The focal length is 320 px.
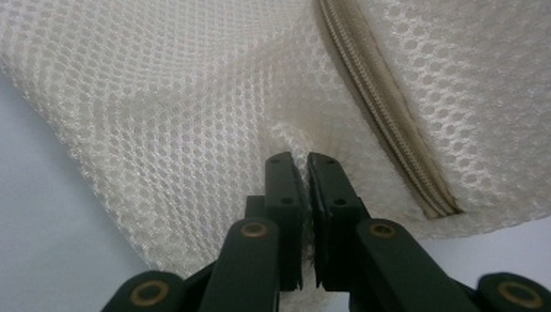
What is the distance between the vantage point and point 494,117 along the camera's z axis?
0.291ft

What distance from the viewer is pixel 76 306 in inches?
4.98

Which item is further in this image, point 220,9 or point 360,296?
point 220,9

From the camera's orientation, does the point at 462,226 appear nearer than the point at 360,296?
No

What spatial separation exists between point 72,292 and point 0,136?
2.99 inches

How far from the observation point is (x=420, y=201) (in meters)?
0.108

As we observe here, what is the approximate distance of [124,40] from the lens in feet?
0.451

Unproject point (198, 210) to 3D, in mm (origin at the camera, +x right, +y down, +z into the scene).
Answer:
(-28, 20, 115)

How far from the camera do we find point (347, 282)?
0.255 ft

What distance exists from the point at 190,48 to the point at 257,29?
0.037m

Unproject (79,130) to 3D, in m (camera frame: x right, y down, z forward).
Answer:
(-0.071, -0.009, 0.112)

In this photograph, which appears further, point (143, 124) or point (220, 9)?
point (220, 9)

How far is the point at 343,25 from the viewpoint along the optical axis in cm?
9.2

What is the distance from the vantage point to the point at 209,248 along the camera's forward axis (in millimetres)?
116

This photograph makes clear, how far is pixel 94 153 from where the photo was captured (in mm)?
112

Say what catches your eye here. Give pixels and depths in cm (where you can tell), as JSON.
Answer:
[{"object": "mesh", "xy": [180, 95]}, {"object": "beige zipper", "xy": [376, 79], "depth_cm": 9.4}]
